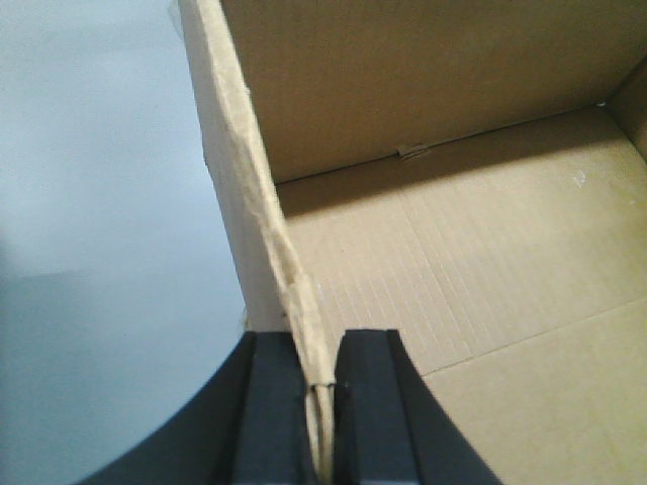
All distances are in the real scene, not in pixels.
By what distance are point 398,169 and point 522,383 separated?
162 millimetres

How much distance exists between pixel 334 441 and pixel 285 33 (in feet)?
0.640

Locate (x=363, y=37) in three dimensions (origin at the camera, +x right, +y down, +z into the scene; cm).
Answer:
(2.6, -9.3, 25.1)

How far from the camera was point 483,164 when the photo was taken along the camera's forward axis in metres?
0.373

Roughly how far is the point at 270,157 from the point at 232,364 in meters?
0.241

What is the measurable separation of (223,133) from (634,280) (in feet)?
1.093

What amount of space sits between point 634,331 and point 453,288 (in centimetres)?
12.0

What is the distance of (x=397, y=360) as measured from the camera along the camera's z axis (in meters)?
0.091

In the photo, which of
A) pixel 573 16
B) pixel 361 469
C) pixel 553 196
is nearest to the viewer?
pixel 361 469

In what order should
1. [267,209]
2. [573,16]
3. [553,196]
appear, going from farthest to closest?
[553,196]
[573,16]
[267,209]

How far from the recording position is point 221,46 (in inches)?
4.44

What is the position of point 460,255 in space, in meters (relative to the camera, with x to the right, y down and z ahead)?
(0.099, 0.022, 0.333)

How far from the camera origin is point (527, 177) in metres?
0.370

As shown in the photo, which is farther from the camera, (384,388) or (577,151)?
(577,151)

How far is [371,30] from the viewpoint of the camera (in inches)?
9.80

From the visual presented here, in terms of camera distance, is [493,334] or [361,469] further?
[493,334]

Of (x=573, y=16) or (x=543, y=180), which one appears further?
(x=543, y=180)

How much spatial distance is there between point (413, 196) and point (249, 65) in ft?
0.540

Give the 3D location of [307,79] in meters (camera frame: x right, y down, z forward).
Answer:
(-0.002, -0.076, 0.265)

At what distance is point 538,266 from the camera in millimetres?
335

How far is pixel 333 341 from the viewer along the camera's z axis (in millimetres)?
292

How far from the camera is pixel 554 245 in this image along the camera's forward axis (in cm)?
34.4

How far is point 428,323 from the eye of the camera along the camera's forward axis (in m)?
0.309
